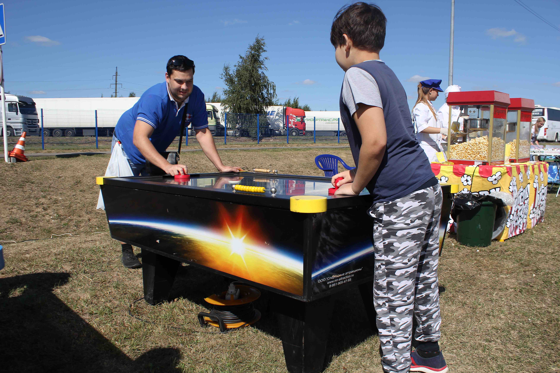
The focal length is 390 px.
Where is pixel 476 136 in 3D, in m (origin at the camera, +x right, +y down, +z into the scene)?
(2.59, -0.67, 5.13)

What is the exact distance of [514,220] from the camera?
5.09 meters

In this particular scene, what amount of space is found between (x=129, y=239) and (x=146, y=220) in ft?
1.14

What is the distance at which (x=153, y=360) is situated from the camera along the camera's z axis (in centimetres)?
237

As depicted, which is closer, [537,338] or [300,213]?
[300,213]

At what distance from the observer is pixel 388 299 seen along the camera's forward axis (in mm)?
1941

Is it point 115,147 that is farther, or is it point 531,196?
point 531,196

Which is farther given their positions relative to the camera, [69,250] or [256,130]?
[256,130]

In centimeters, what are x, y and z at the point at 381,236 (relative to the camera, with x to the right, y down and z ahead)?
(50, 25, 191)

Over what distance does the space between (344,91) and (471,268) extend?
307cm

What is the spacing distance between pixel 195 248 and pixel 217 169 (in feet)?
4.40

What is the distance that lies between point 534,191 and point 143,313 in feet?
17.9

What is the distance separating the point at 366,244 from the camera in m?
2.10

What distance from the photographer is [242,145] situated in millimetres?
17750

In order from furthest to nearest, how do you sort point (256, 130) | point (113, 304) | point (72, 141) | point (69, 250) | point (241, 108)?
point (241, 108) → point (256, 130) → point (72, 141) → point (69, 250) → point (113, 304)

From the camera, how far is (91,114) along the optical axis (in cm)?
2266

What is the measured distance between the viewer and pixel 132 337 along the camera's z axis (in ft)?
8.59

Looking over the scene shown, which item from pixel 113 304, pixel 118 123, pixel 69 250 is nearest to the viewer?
pixel 113 304

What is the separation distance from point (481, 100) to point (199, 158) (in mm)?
8843

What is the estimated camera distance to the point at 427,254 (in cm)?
212

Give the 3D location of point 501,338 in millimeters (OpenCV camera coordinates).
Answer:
(1498, 1031, 2635)

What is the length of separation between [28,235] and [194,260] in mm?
4513

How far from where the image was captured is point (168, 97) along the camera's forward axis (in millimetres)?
3225
